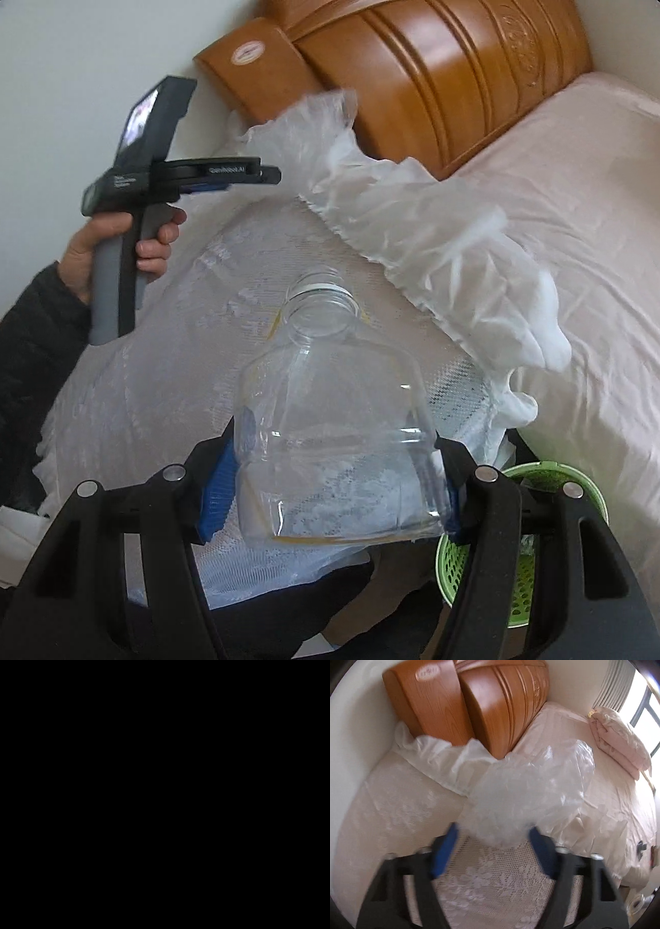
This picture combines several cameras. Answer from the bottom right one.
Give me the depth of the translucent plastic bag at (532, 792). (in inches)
Roughly 5.9 in.
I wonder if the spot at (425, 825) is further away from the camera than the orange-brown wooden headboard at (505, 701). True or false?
false
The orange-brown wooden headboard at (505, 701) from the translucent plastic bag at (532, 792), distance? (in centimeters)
~35.7 cm
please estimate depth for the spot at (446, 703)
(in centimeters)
20.4 cm, roughly.
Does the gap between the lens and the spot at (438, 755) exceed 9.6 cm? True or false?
true
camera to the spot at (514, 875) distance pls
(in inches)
It's 4.9 in away.
